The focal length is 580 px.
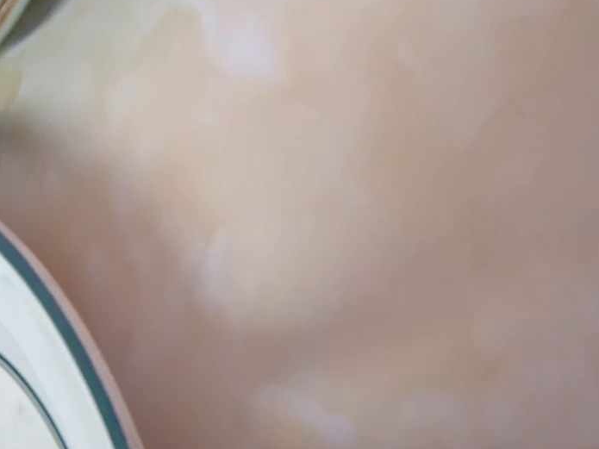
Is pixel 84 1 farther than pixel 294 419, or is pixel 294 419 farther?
pixel 84 1

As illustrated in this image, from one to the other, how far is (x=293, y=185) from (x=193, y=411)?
0.160ft

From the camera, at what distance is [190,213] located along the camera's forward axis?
120 mm

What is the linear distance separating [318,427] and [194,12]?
82 mm

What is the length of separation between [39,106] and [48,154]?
0.50 inches

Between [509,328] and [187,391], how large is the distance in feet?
0.21

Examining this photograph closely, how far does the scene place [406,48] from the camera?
0.10m

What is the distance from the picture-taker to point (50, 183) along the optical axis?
140mm

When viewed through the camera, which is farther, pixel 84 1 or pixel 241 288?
pixel 84 1

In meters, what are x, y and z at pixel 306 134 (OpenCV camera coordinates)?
(0.000, -0.015, 0.109)

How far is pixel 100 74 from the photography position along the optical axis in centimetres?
13.3

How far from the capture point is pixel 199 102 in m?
0.12

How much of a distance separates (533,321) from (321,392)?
0.120ft

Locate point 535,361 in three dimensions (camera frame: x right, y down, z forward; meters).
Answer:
(0.034, 0.019, 0.091)

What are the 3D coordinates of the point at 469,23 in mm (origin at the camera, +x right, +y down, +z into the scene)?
(26, -29, 98)

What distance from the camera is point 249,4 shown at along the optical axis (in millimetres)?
115

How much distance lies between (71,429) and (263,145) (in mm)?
70

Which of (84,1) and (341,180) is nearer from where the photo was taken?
(341,180)

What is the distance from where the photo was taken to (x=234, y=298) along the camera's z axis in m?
0.11

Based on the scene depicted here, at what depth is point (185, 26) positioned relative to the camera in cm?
12.2

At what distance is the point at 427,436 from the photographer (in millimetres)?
97
